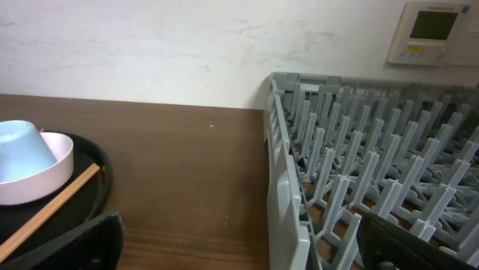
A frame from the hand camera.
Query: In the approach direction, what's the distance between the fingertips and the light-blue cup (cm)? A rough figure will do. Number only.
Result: 19
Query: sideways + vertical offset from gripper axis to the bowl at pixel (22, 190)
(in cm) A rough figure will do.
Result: 27 left, then 12 down
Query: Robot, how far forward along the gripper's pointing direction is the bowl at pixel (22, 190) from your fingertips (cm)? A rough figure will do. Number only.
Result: 17
